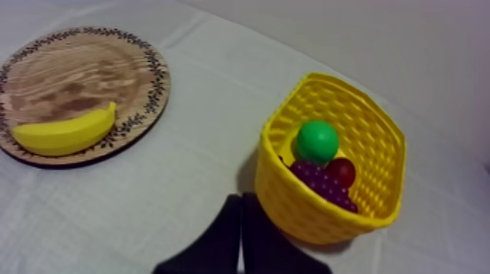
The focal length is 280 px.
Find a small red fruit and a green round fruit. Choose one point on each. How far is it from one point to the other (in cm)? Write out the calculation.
Small red fruit: at (340, 172), depth ~ 36.5 cm
Green round fruit: at (316, 142), depth ~ 37.9 cm
Difference in the image plane ~ 5.1 cm
Depth difference = 37.9 - 36.5 = 1.4 cm
Total distance = sqrt(difference in the image plane**2 + depth difference**2) = sqrt(5.1**2 + 1.4**2) = 5.3 cm
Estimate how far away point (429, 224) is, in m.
0.421
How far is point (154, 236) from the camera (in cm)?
27.4
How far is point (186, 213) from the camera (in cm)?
30.5
